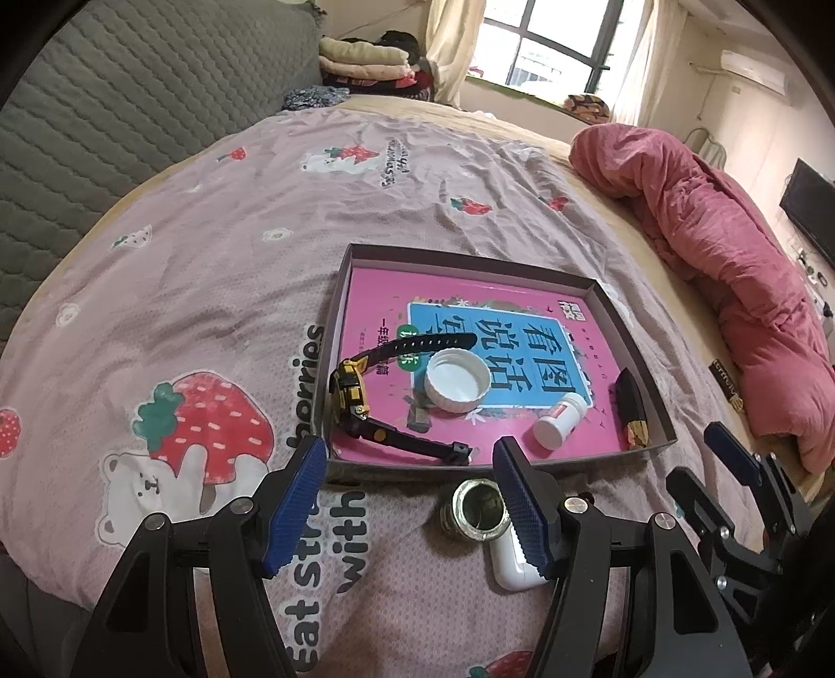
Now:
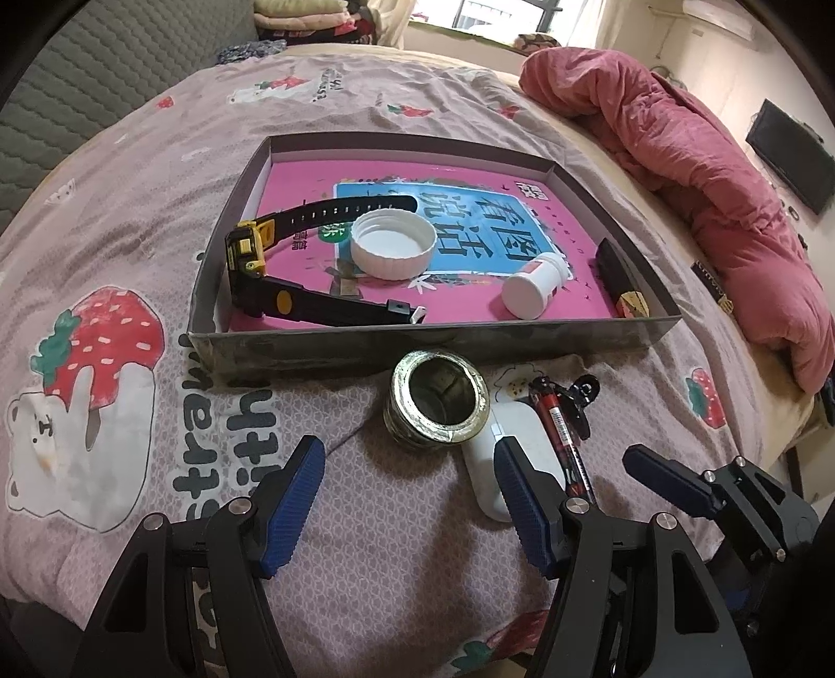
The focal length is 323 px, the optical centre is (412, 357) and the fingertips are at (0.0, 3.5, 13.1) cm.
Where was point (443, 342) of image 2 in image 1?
[487, 473]
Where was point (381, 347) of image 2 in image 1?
[446, 475]
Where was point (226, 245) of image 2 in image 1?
[335, 382]
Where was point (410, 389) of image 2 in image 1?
[462, 505]
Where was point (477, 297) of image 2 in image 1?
[515, 429]
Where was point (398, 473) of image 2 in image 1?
[445, 553]
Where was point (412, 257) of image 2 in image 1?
[471, 401]
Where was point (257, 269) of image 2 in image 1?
[363, 413]
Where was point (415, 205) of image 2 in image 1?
[475, 339]
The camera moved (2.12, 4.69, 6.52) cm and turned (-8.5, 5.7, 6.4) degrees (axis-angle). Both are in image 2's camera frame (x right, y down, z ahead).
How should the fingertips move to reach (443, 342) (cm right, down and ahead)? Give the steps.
Same point in image 1: (487, 473)
Lens distortion: too large to triangulate
Depth by eye ≈ 13.9 cm
Right of the camera = (x - centre x) * depth / focal length = (443 - 412) * 13.9 / 323 = 1.3 cm
Down from the camera = (y - centre y) * depth / focal length = (342 - 357) * 13.9 / 323 = -0.6 cm
Offset = (right, down, depth) - fingertips = (1.3, -0.6, 13.9) - (0.0, 3.5, 13.1) = (1.3, -4.1, 0.8) cm
Between the fingers? no
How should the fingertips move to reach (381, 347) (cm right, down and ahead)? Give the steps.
Same point in image 1: (446, 475)
Lens distortion: too large to triangulate
Depth by eye ≈ 13.3 cm
Right of the camera = (x - centre x) * depth / focal length = (381 - 412) * 13.3 / 323 = -1.3 cm
Down from the camera = (y - centre y) * depth / focal length = (347 - 357) * 13.3 / 323 = -0.4 cm
Offset = (right, down, depth) - fingertips = (-1.3, -0.4, 13.3) - (0.0, 3.5, 13.1) = (-1.3, -3.9, 0.2) cm
Between the fingers? no
